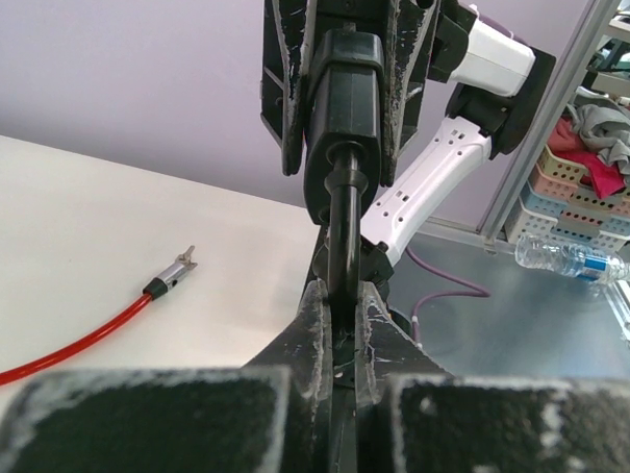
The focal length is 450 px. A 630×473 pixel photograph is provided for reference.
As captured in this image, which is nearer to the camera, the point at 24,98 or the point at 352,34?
the point at 352,34

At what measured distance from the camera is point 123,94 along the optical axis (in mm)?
791

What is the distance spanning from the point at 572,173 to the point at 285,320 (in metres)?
0.517

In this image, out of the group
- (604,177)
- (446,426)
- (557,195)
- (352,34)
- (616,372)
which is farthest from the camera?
(557,195)

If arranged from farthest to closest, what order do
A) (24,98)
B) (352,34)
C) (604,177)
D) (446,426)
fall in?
(24,98) > (604,177) > (352,34) > (446,426)

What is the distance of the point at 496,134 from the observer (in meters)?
0.512

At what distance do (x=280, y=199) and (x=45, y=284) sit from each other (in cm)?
41.5

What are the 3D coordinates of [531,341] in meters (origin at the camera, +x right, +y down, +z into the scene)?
(0.321, 0.155, 0.636)

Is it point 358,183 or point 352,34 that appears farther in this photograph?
point 352,34

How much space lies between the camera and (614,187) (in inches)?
26.41

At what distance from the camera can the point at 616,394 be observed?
0.031 meters

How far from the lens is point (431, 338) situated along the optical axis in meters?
0.610

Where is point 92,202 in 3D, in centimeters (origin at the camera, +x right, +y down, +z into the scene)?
(-34.1, -5.2, 71.8)

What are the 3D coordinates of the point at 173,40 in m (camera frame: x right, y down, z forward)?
(-0.222, -0.310, 0.725)

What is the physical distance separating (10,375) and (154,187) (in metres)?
0.377

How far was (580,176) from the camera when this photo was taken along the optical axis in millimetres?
698

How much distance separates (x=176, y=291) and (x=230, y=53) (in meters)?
0.385

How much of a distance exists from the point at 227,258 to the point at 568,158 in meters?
0.565

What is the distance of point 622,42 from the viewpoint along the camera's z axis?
2.430 feet

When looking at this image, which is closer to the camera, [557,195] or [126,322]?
[126,322]

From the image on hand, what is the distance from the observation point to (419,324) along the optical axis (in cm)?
62.8

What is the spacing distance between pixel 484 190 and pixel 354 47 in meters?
0.697

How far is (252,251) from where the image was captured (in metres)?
0.690
